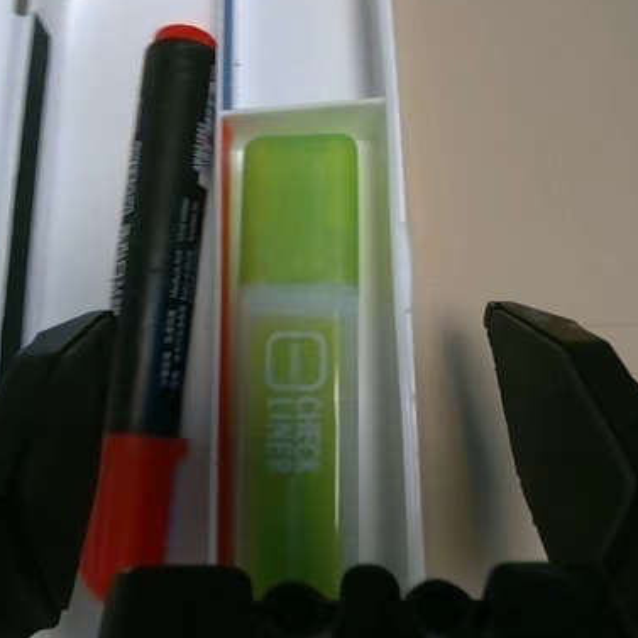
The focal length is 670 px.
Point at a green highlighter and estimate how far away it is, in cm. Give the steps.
Position in the image: (297, 413)
Endpoints: (236, 366), (357, 366)
Size in the image = 357 - 236 = 121 px
Actual size ≈ 2.5 cm
Depth = focal length · actual size / size in the image = 670 · 2.5 / 121 = 13.8 cm
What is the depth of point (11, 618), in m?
0.083
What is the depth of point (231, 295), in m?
0.141
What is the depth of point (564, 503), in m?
0.093
